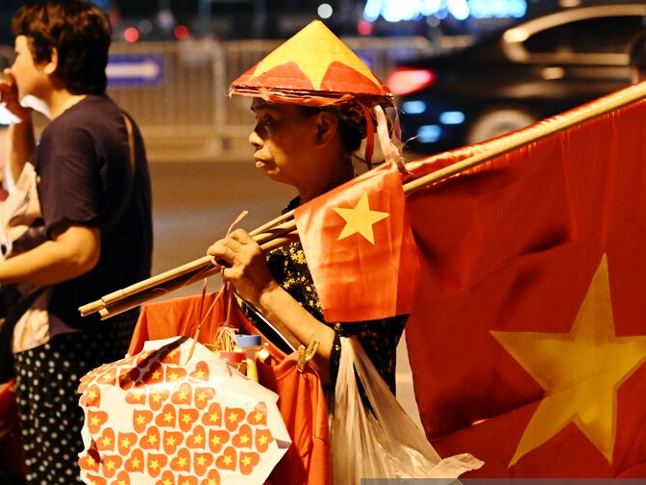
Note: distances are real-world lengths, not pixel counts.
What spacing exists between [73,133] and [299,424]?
1.28 metres

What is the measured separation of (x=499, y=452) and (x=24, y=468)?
5.60ft

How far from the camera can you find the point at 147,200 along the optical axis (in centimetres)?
436

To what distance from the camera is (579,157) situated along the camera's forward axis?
3426 mm

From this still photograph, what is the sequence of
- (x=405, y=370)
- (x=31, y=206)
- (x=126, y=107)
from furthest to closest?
(x=126, y=107), (x=405, y=370), (x=31, y=206)

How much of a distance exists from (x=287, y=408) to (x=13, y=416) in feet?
5.22

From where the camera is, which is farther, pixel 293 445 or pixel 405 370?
pixel 405 370

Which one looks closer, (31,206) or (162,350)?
(162,350)

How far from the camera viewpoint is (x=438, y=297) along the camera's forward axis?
3.36 metres

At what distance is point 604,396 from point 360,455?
1.93 ft

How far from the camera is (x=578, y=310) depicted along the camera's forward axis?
348 centimetres

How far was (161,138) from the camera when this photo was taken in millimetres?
19856

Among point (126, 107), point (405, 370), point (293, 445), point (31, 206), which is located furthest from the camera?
point (126, 107)

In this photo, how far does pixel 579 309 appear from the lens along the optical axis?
348 cm

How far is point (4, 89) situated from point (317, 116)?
1.43 metres

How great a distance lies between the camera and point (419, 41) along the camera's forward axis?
73.3 feet

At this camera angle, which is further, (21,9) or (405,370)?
(405,370)

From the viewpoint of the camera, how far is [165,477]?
3108mm

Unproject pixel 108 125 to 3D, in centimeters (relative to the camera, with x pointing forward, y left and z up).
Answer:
(417, 53, 29)

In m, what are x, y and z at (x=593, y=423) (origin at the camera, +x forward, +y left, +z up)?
(3.49, -0.56, -0.37)

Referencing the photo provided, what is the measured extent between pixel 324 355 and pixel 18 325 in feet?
4.37

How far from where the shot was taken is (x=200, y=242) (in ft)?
40.4

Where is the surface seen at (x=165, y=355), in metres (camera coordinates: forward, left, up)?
(3.17, 0.29, -0.21)
